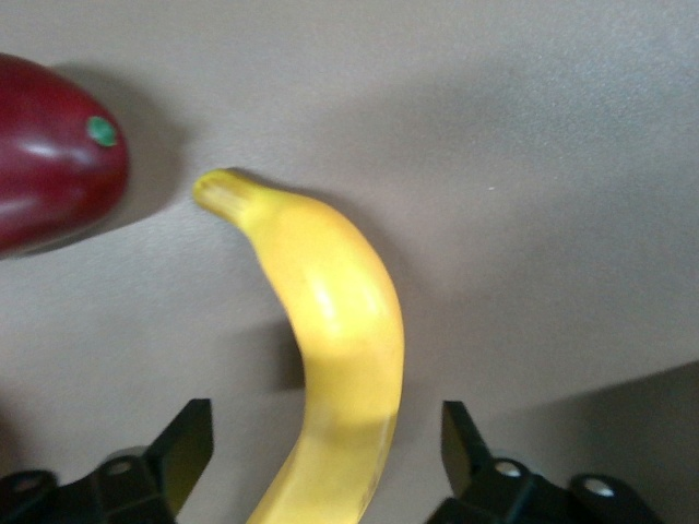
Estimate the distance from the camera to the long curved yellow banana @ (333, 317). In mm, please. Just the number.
140
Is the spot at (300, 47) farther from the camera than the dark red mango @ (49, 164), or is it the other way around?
spot at (300, 47)
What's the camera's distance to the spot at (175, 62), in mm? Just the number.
158
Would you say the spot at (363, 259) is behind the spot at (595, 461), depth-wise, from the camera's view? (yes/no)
no
